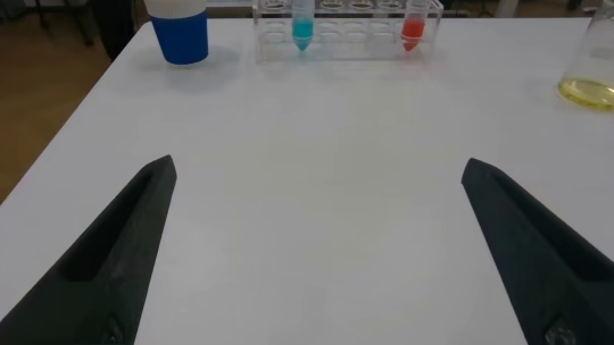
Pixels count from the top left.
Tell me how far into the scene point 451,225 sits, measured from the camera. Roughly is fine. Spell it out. Twelve inches
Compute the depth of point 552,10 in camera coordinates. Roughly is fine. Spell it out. One hundred thirteen inches
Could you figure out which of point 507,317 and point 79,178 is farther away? Point 79,178
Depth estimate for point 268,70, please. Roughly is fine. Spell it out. Nineteen inches
